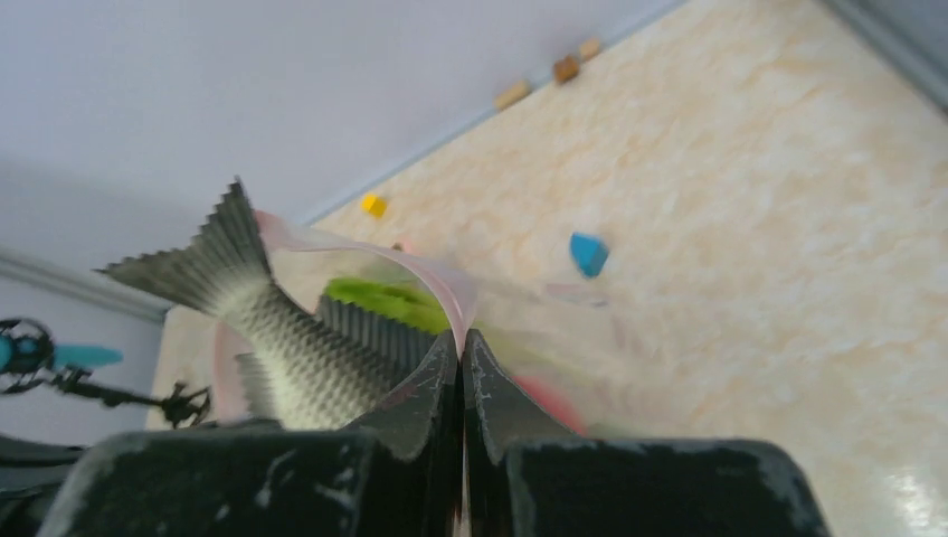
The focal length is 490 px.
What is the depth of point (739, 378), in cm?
39.0
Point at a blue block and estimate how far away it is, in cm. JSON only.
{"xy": [587, 248], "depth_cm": 47.4}
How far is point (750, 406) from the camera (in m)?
0.378
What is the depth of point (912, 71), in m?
0.414
